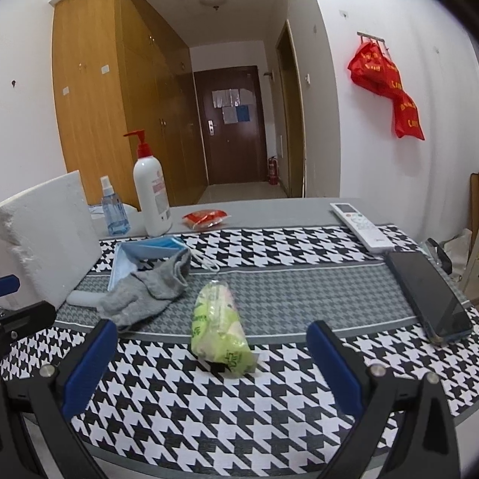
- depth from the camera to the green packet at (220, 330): 16.7 cm.
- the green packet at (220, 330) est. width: 4.3 cm.
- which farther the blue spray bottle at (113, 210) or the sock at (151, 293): The blue spray bottle.
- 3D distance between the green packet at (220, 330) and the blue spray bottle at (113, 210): 37.3 cm.
